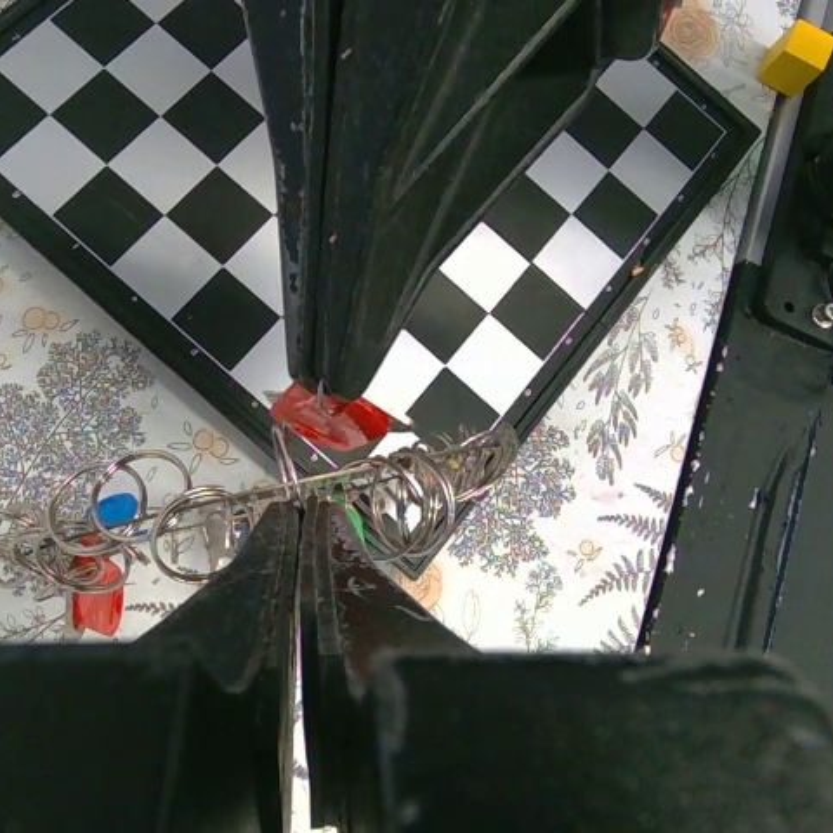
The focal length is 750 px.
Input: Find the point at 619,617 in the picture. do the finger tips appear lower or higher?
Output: higher
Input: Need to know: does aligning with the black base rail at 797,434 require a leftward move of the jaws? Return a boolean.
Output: false
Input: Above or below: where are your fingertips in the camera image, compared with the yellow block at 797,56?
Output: below
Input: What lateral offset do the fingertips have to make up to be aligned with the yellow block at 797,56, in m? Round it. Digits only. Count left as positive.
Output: -0.27
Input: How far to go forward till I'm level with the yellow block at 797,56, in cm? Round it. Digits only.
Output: 35
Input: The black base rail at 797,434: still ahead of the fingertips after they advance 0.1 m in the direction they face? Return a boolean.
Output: true
